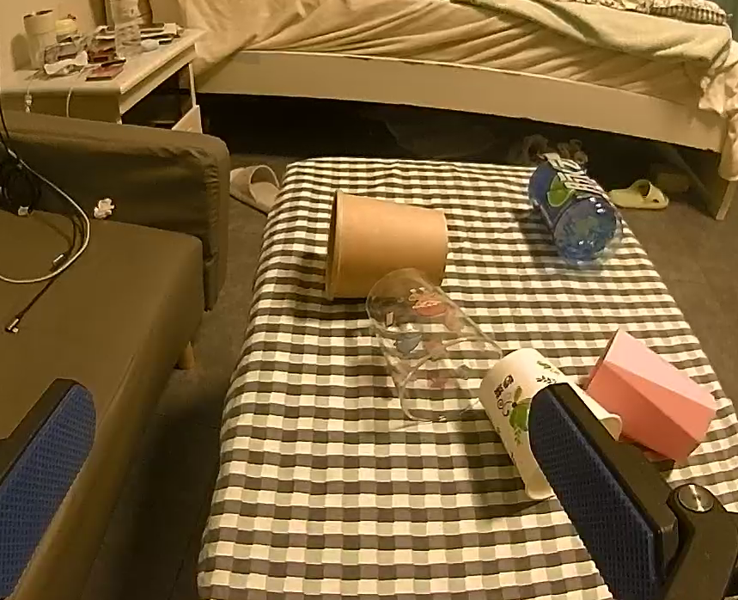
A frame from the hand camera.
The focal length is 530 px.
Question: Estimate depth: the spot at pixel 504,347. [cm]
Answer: Maybe 41.5 centimetres.

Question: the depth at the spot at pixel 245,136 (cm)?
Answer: 172.1 centimetres from the camera.

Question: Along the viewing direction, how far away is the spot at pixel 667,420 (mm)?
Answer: Approximately 311 millimetres.

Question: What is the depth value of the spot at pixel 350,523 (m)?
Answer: Maybe 0.296 metres.

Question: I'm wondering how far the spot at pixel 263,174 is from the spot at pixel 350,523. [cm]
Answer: I'd say 136.5 centimetres.

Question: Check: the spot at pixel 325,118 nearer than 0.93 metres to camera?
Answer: No.

